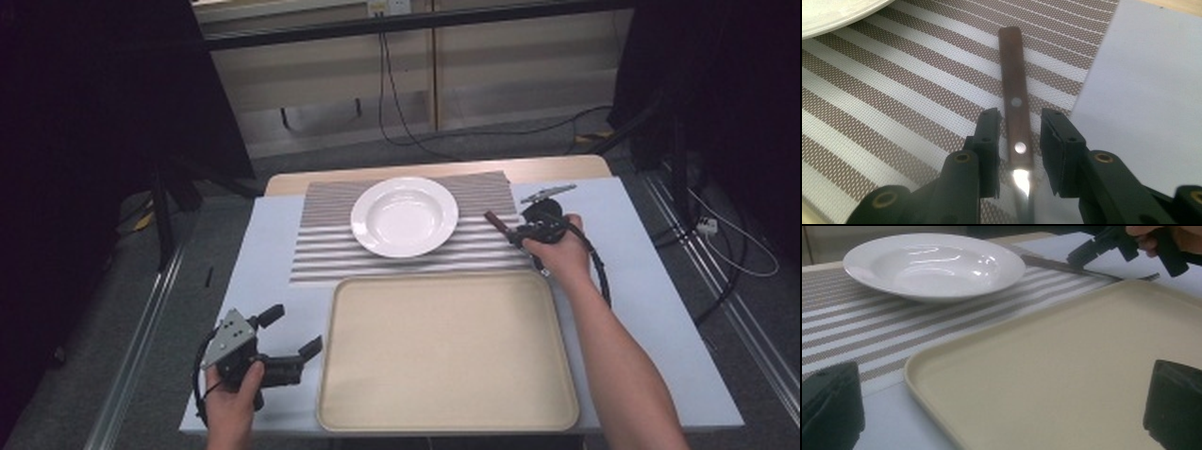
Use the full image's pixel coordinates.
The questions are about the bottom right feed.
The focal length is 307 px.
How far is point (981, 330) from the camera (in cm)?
28.2
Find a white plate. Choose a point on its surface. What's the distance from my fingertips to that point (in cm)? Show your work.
Where the fingertips would meet: at (998, 374), depth ≈ 11.4 cm
White plate: at (934, 264), depth ≈ 42.5 cm
Ahead = object depth − fingertip depth = 42.5 − 11.4 = 31.1 cm
Right of the fingertips ≈ -6.2 cm
Down from the fingertips ≈ -13.2 cm
Distance = √(ahead² + right² + down²) = √(31.1² + (-6.2)² + (-13.2)²) = 34.3 cm
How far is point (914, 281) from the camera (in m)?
0.383
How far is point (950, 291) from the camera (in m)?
0.367
